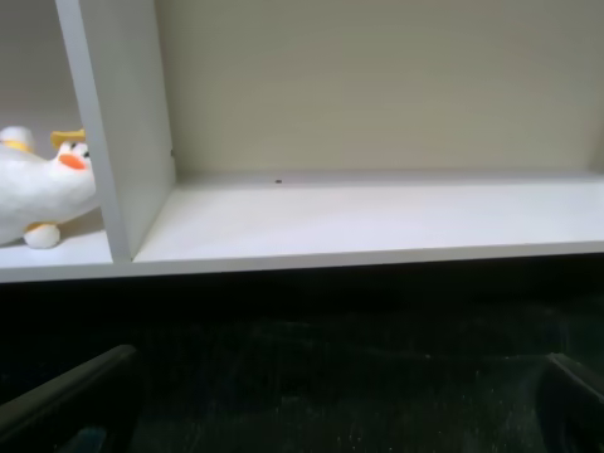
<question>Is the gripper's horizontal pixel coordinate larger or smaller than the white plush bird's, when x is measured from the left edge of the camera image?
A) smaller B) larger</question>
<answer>B</answer>
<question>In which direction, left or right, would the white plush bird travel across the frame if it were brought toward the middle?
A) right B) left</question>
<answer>A</answer>
